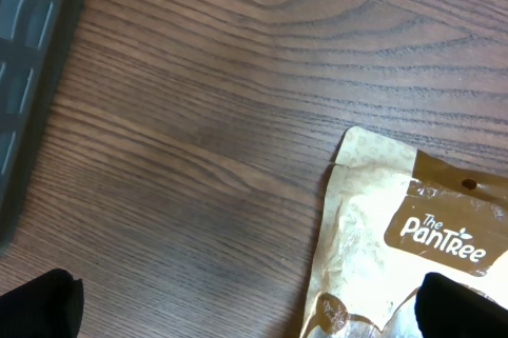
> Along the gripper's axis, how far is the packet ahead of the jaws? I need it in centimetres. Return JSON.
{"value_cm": 9.7}
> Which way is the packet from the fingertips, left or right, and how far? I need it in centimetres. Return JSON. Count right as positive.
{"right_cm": 10.8}
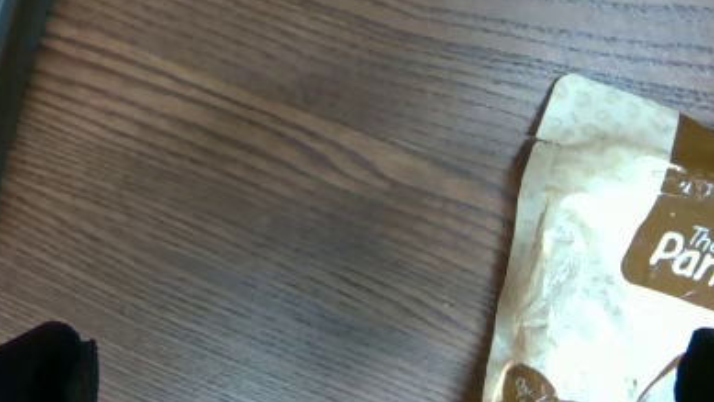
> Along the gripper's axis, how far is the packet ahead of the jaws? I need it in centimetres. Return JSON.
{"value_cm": 9.7}
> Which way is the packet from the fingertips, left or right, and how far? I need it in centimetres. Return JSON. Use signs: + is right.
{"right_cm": 10.8}
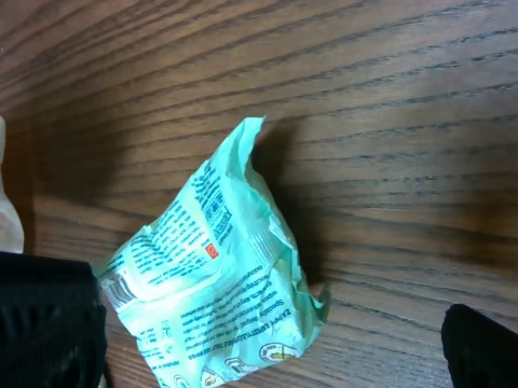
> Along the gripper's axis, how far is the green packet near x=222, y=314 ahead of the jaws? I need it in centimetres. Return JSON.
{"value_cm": 2.4}
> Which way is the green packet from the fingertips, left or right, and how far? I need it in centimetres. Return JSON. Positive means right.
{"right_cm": -2.2}
